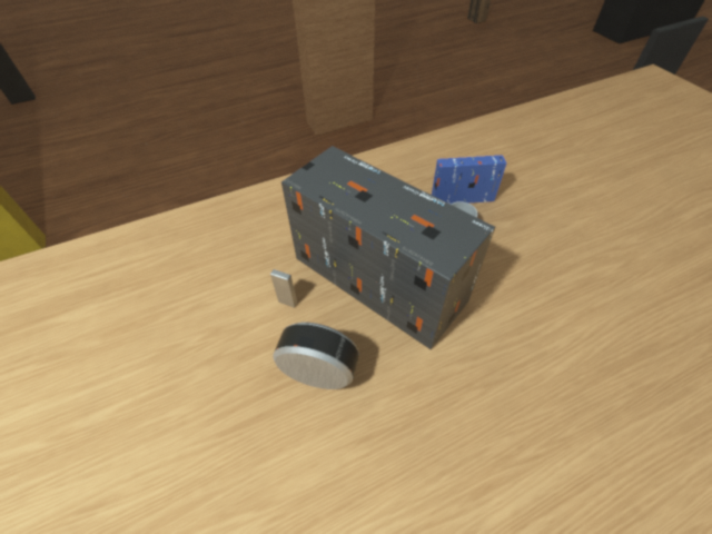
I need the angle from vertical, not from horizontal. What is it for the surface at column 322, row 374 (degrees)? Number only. 0
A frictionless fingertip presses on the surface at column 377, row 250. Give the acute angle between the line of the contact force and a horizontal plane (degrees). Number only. 0
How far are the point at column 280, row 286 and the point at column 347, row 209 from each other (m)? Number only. 0.129
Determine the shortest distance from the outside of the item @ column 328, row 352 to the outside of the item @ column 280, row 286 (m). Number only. 0.061
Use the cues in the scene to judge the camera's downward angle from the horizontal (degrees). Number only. 51
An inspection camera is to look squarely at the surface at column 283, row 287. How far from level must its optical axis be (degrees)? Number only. 0
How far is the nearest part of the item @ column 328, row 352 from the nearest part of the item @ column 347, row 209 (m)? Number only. 0.070
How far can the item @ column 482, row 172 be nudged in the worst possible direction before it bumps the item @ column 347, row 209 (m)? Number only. 0.121
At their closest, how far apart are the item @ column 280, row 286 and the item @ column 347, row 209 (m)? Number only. 0.051
